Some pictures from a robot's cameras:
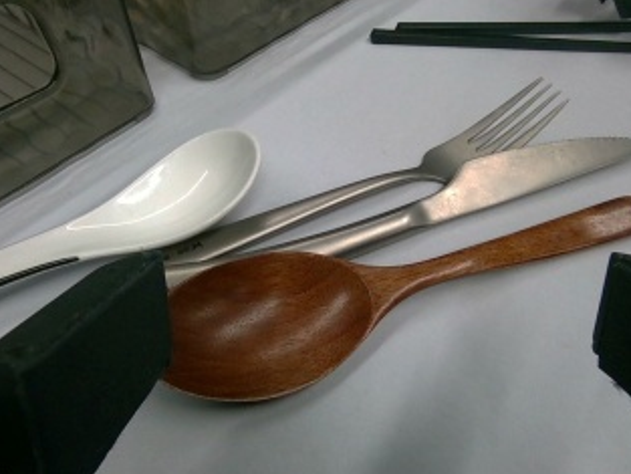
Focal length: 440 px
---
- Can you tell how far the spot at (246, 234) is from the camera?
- Roughly 15.5 centimetres.
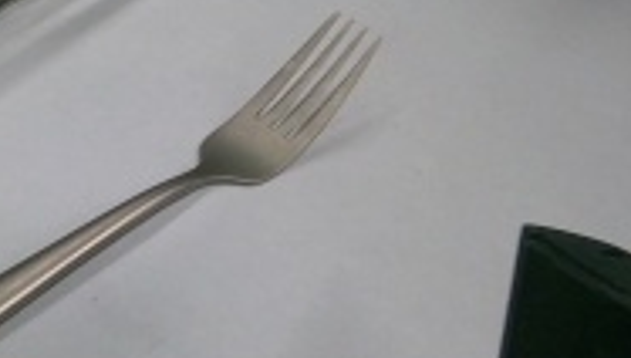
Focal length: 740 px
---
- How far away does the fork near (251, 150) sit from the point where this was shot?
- Looks like 21.2 centimetres.
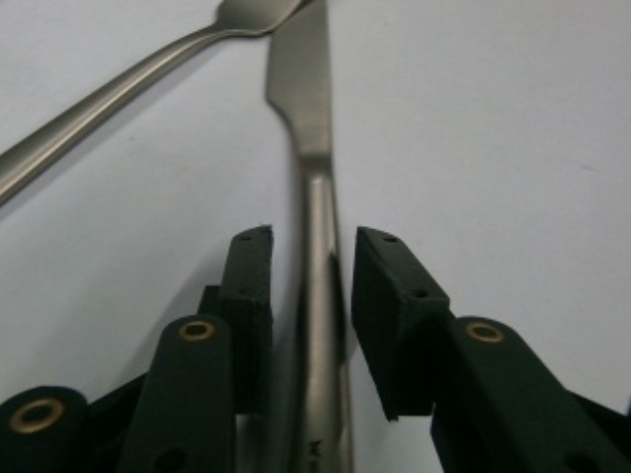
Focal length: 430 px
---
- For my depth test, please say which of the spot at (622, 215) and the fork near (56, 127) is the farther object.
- The spot at (622, 215) is further away.
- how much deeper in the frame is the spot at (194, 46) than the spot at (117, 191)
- Around 2.6 centimetres deeper.
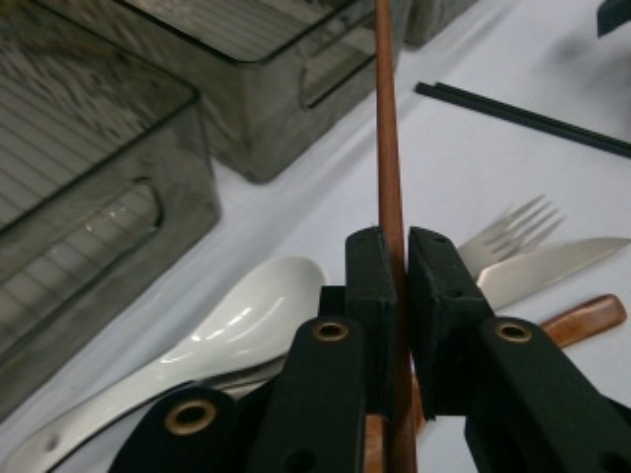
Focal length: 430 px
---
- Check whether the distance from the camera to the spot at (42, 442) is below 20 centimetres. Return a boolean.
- True
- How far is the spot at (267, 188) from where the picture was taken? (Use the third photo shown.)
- About 12.4 centimetres.
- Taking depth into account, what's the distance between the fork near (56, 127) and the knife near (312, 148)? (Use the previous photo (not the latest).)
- Looks like 7.4 centimetres.
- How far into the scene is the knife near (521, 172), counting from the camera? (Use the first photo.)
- 17.2 centimetres.
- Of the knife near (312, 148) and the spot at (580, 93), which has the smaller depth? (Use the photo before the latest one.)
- Should be the knife near (312, 148).
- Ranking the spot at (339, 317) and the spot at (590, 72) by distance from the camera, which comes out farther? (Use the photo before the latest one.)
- Farther: the spot at (590, 72)
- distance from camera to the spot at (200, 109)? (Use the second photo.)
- It's roughly 22.1 centimetres from the lens.
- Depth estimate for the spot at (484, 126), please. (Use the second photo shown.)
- I'd say 25.0 centimetres.
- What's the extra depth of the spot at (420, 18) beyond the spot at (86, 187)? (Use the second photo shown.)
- About 10.5 centimetres further away.
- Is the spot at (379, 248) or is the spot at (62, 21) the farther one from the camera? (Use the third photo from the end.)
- Looks like the spot at (62, 21).
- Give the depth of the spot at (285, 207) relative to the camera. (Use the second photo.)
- Around 20.0 centimetres.
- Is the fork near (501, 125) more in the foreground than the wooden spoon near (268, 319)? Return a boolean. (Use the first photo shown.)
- False
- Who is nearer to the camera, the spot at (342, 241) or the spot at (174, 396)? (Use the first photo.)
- That would be the spot at (174, 396).
